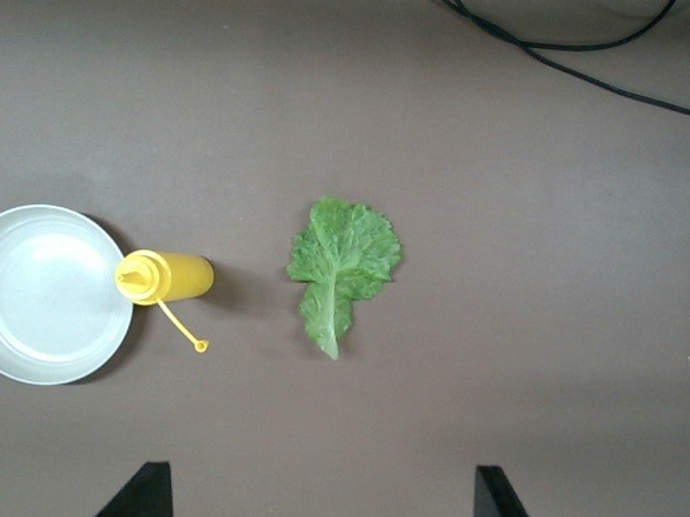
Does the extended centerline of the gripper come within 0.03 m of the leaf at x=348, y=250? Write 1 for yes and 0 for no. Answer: 0
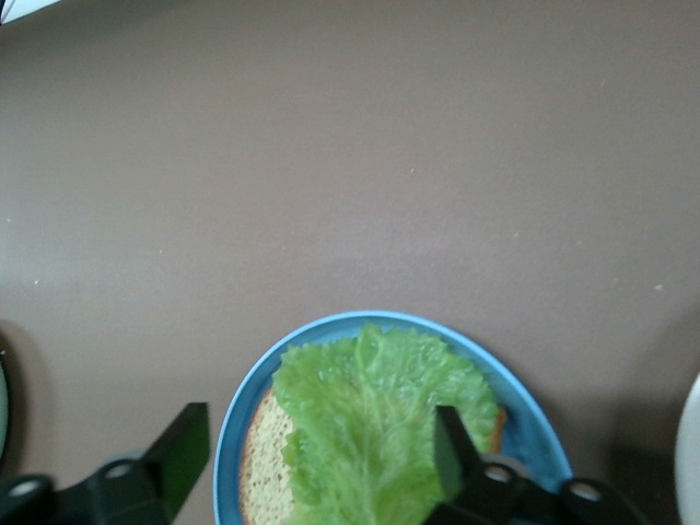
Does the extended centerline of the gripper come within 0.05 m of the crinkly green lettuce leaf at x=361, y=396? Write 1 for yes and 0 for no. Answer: 1
